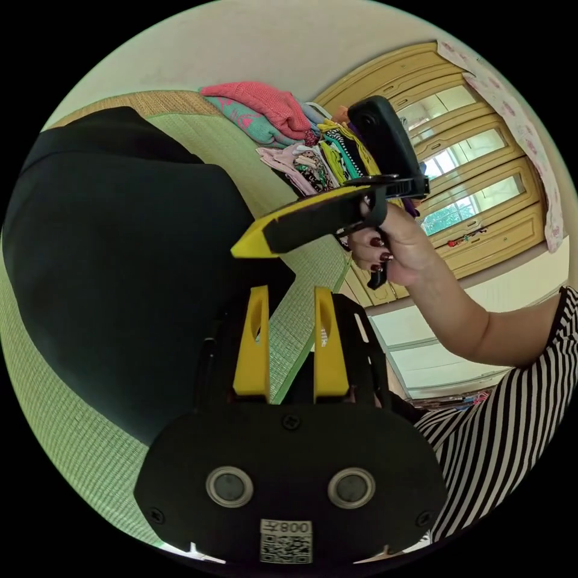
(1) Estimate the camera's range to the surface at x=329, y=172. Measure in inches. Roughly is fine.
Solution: 18
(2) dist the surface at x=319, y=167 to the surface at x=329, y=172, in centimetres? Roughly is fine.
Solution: 4
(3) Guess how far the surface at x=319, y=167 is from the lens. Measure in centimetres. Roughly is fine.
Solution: 46
